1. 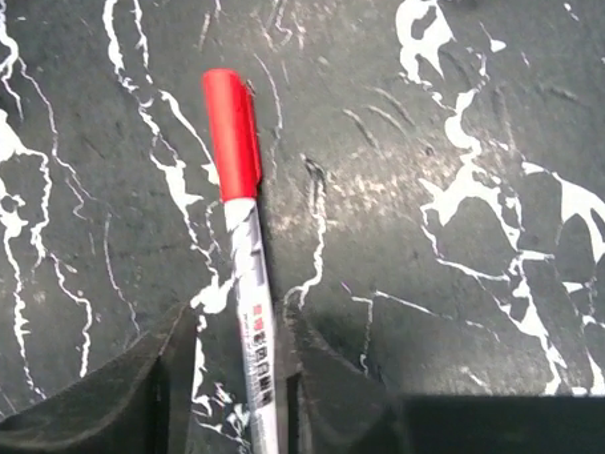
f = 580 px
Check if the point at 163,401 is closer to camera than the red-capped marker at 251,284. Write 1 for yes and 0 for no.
1

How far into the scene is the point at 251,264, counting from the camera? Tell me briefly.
178 mm from the camera.

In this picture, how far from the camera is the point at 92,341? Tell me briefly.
Around 193 mm.

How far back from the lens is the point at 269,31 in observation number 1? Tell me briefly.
Depth: 191 mm.

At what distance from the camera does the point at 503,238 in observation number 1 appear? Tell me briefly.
About 175 mm.

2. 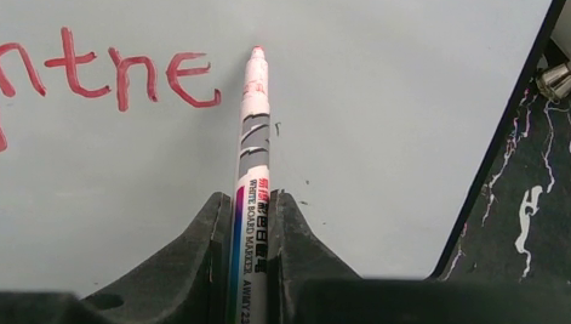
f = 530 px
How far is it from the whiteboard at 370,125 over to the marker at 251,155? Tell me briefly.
About 90 mm apart.

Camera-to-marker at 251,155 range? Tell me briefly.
About 152 mm.

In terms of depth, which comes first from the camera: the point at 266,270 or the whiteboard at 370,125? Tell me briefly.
Closer: the point at 266,270

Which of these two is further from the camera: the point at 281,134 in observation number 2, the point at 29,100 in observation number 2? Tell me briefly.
It's the point at 281,134 in observation number 2.

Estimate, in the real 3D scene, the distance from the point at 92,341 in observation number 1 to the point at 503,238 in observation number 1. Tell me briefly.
The distance is about 138 mm.

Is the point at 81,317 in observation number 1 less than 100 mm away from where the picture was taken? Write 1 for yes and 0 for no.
0

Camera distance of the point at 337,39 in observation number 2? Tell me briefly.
Maybe 198 mm.

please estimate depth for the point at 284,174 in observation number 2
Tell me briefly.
Looks like 238 mm.

